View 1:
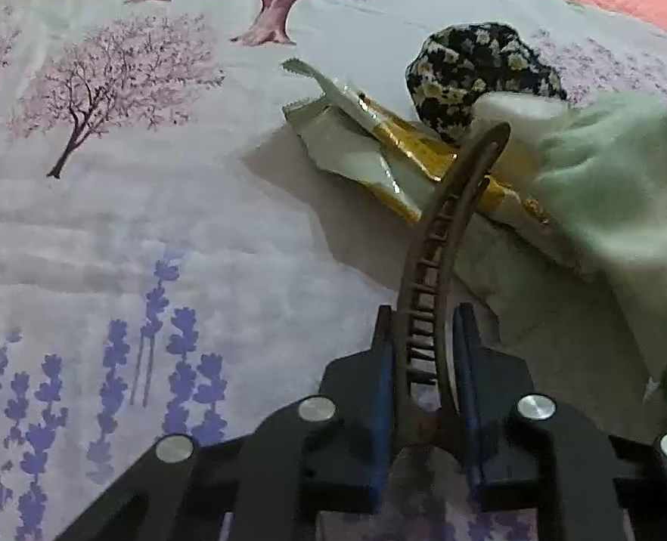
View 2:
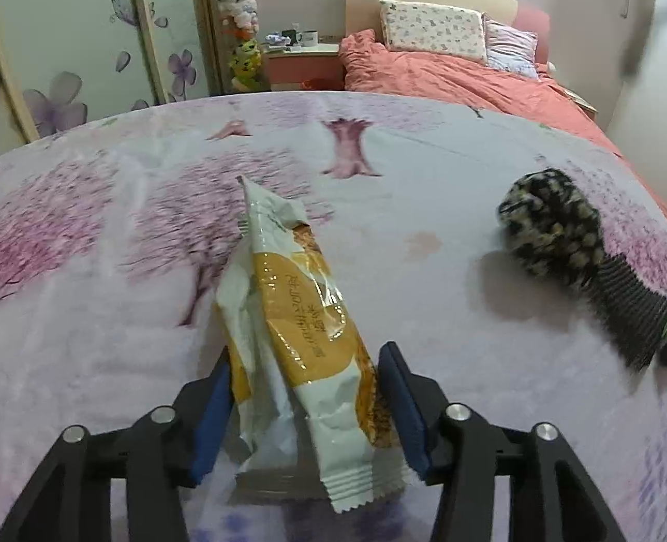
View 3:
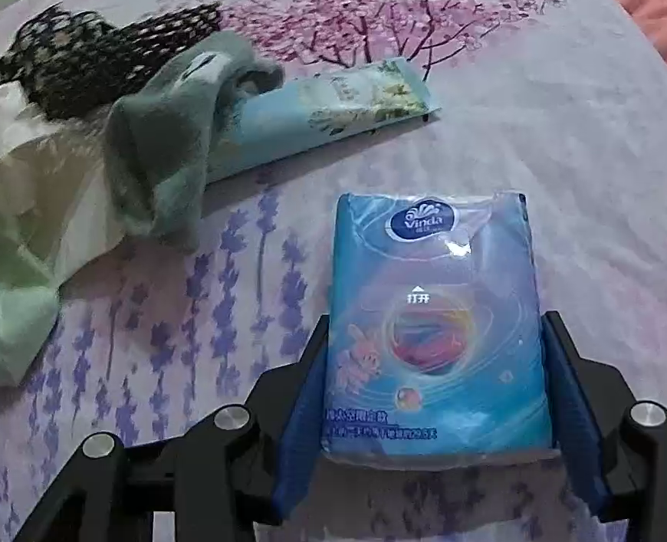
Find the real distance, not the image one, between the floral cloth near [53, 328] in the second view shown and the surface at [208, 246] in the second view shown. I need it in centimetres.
Around 11cm.
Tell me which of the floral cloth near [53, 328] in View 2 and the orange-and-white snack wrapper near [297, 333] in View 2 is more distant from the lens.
The floral cloth.
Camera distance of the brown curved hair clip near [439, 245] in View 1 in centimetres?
Around 11cm.
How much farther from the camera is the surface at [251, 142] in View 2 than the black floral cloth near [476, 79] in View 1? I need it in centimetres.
6cm.
